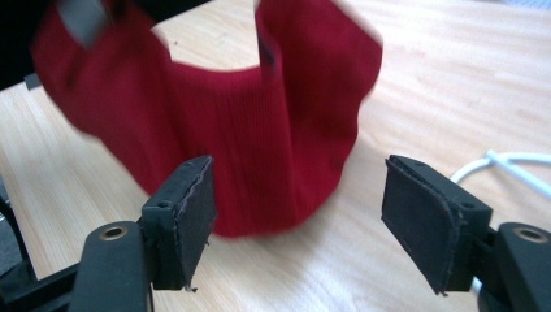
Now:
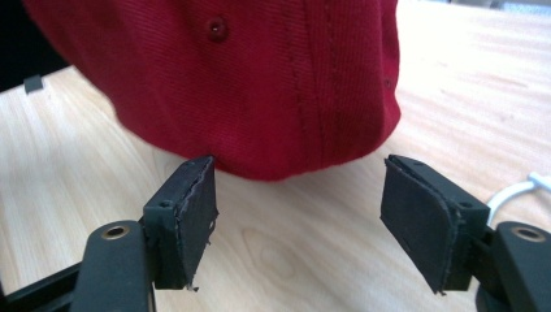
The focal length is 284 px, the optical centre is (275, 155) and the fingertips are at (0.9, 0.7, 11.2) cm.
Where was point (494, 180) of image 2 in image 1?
[458, 158]
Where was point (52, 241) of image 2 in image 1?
[71, 223]
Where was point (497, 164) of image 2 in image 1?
[461, 144]
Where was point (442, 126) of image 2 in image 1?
[417, 112]
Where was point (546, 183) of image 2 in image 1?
[500, 160]
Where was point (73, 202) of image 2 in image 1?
[86, 189]
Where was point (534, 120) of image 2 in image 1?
[497, 104]
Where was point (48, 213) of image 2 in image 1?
[65, 200]
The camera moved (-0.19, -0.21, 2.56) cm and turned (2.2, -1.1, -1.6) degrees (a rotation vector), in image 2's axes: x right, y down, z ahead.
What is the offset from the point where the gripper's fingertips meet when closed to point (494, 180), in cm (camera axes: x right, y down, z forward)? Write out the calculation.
Same point in image 1: (458, 158)
Lens distortion: small
Without the rotation = (458, 158) rotated by (-2.2, 1.1, 1.6) degrees = (466, 174)
Shift in x = 466 - 494 = -28 px
Pixels from centre = 466 - 275 = 191 px
Depth = (focal length × move right - pixels from centre × move ahead) / shift = (284 × (-0.19) - 191 × 2.56) / (-28) = (-53.96 - 488.96) / (-28) = -542.92 / (-28) = 19.4 cm
Right of the camera ≈ 15.2 cm
Down from the camera ≈ 1.7 cm
Offset = (right, down, depth) - fingertips = (15.2, 1.7, 19.4) - (0.9, 0.7, 11.2) = (14.3, 1.0, 8.2) cm
Between the fingers? no
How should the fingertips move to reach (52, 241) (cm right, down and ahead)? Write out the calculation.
Same point in image 1: (71, 223)
Lens distortion: small
Without the rotation = (71, 223) rotated by (-2.2, 1.1, 1.6) degrees = (75, 228)
Shift in x = 75 - 52 = 23 px
Pixels from centre = 75 - 275 = -200 px
Depth = (focal length × move right - pixels from centre × move ahead) / shift = (284 × (-0.19) - (-200) × 2.56) / 23 = (-53.96 - (-512)) / 23 = 458.04 / 23 = 19.9 cm
Right of the camera ≈ -15.8 cm
Down from the camera ≈ 6.1 cm
Offset = (right, down, depth) - fingertips = (-15.8, 6.1, 19.9) - (0.9, 0.7, 11.2) = (-16.7, 5.4, 8.7) cm
Between the fingers? no
